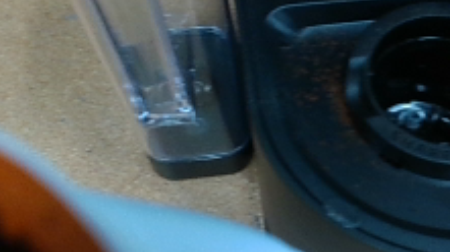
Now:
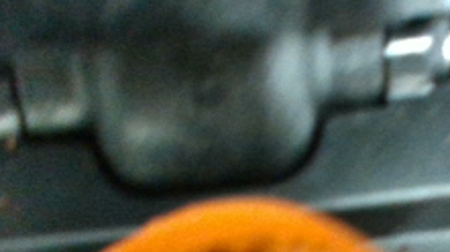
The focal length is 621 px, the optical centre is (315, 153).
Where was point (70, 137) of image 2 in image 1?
out of view
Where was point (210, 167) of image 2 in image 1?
out of view
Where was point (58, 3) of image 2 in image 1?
out of view
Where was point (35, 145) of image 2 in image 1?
out of view
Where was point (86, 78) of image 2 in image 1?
out of view
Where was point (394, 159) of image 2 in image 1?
out of view
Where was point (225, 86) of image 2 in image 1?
out of view
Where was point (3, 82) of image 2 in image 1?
out of view
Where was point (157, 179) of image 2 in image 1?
out of view
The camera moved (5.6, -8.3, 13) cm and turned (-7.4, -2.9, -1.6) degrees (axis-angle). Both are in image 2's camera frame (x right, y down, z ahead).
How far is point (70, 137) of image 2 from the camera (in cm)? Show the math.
In image 1: out of view, so can't triangulate
Depth ≈ 6.5 cm
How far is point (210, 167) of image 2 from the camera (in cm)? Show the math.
In image 1: out of view, so can't triangulate
Depth ≈ 6.2 cm
